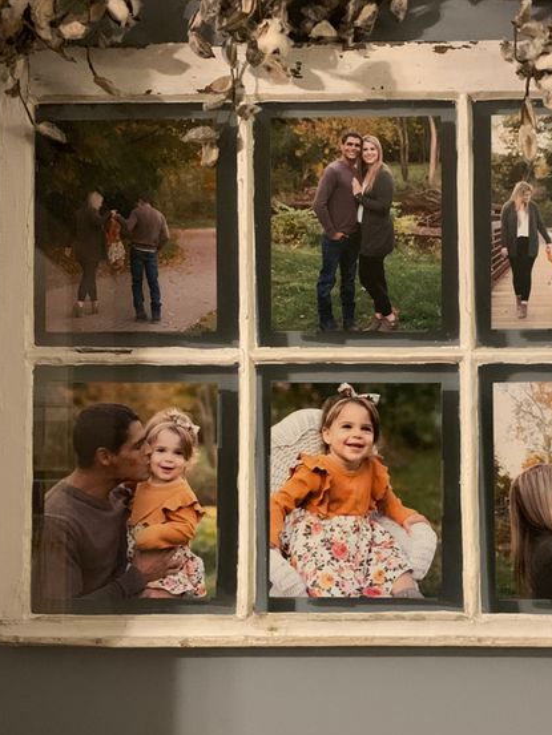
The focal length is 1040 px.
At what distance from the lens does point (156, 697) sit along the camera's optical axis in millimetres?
1460

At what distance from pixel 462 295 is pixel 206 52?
1.53 feet

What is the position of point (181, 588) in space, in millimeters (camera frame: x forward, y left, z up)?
(1435, 131, -306)

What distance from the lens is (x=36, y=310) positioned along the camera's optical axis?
4.88 ft

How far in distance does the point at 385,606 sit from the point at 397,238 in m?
0.51

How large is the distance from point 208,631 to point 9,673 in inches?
11.8

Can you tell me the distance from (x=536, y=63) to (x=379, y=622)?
0.77 meters

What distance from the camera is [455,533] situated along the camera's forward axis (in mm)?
1411

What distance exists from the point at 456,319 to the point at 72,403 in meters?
0.55

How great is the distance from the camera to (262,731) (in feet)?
4.72

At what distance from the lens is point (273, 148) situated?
4.90ft

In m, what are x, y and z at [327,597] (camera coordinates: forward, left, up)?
(1.42, -0.07, -0.32)

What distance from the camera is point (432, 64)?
146cm

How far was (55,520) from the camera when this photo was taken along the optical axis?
1.45 m

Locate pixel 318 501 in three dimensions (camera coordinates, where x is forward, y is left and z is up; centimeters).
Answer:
(144, -6, -19)

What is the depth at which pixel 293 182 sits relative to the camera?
1487 mm

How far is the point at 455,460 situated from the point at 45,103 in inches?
29.7

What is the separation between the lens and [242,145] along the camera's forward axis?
1.49 m
